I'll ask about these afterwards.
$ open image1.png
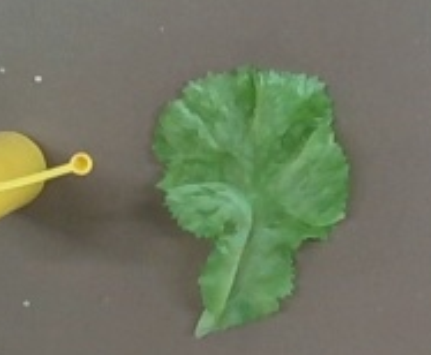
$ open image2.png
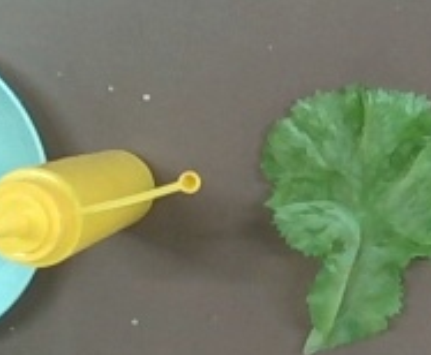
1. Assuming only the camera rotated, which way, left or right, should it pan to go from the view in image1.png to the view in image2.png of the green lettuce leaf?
left
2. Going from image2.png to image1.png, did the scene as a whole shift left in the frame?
yes
